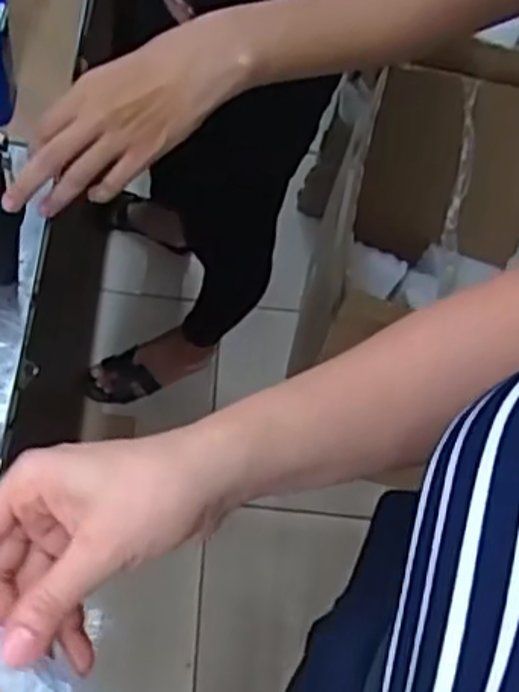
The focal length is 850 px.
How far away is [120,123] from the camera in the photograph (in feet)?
1.727

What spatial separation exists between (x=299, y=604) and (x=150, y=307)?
2.026 ft

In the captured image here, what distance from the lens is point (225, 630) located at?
1.285 metres

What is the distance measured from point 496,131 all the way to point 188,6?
0.727 metres

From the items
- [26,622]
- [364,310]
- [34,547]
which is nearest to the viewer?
[26,622]

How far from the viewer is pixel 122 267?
1564 millimetres

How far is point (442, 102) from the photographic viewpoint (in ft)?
4.226

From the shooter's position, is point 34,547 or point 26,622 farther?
point 34,547

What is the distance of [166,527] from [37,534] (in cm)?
7.1

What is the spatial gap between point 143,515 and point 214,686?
3.416ft

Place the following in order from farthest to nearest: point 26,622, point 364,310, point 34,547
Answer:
1. point 364,310
2. point 34,547
3. point 26,622

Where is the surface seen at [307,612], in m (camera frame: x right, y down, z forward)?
(0.069, 0.407, 1.298)

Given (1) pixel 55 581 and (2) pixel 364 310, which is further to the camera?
(2) pixel 364 310

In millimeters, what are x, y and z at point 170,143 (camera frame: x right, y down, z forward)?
(-59, -129, 549)

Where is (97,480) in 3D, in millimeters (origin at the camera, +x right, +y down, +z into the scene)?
(-67, 56, 343)

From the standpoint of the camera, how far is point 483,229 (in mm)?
1530

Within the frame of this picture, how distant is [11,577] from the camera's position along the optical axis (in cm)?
36.8

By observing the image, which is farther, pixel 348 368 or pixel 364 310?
pixel 364 310

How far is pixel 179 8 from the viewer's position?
726 millimetres

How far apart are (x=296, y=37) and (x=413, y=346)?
238mm

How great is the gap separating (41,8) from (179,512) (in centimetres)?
69.9

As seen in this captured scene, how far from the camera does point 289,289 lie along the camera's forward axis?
190.2 cm

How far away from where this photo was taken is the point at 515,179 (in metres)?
1.419
